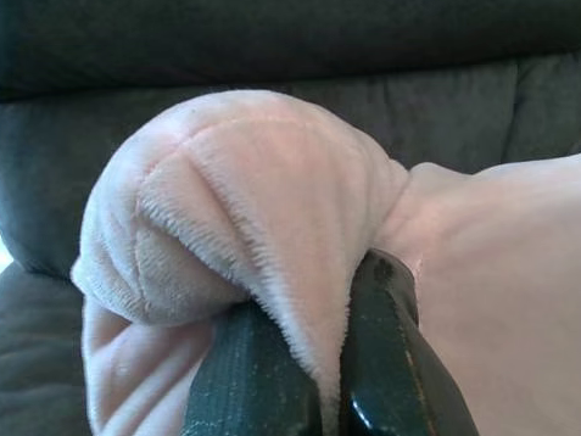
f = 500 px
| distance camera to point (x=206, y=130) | 6.9 cm |
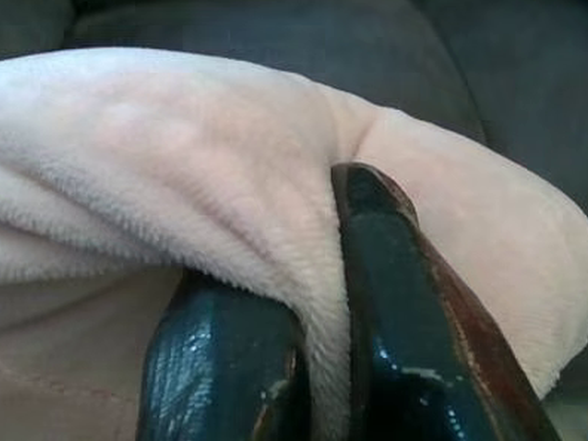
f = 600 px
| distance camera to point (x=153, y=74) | 7.3 cm |
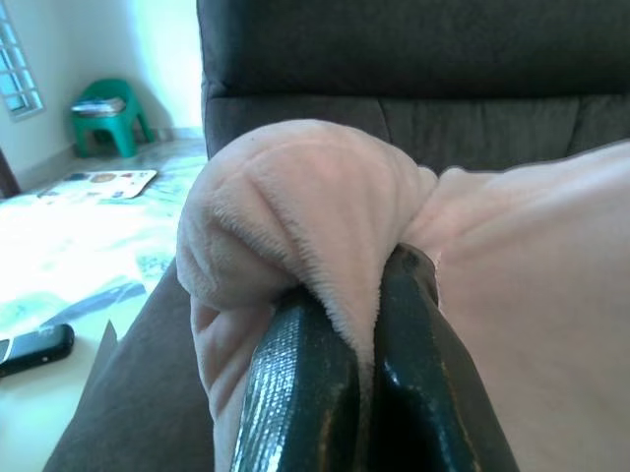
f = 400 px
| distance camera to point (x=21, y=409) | 58.1 cm |
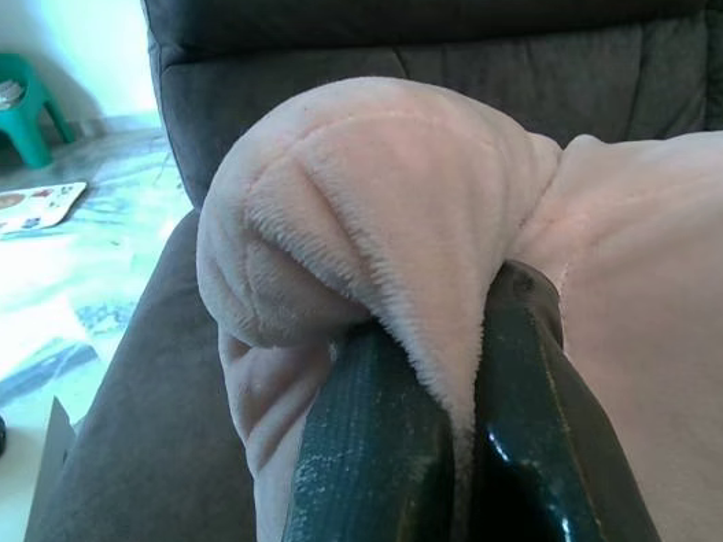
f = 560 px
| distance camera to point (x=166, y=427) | 38.8 cm |
